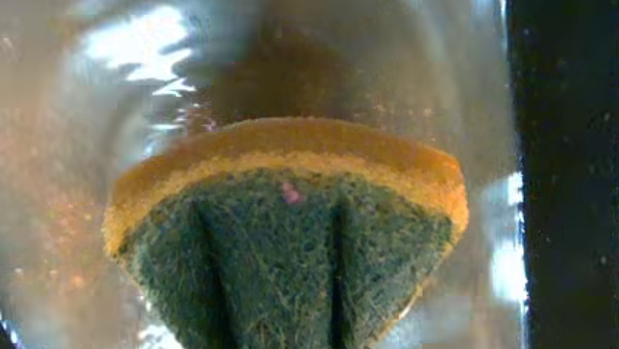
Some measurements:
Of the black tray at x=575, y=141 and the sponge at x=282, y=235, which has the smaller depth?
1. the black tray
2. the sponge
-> 2
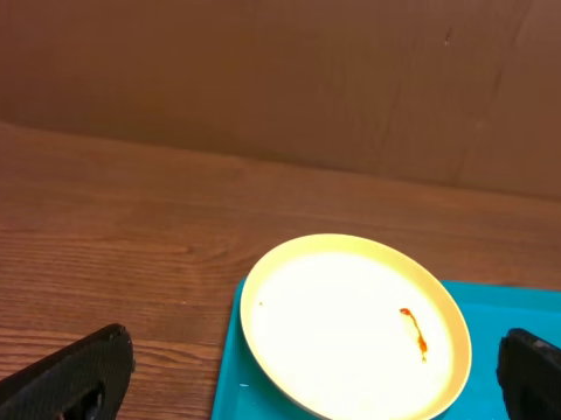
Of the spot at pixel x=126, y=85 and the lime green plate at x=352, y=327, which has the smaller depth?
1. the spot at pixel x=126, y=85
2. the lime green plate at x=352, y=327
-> 2
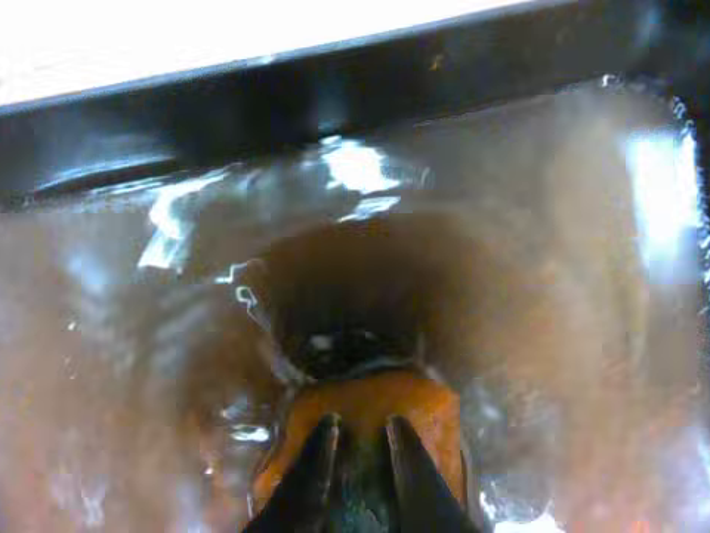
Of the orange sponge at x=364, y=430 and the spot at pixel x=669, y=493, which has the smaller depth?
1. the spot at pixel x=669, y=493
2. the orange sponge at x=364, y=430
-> 2
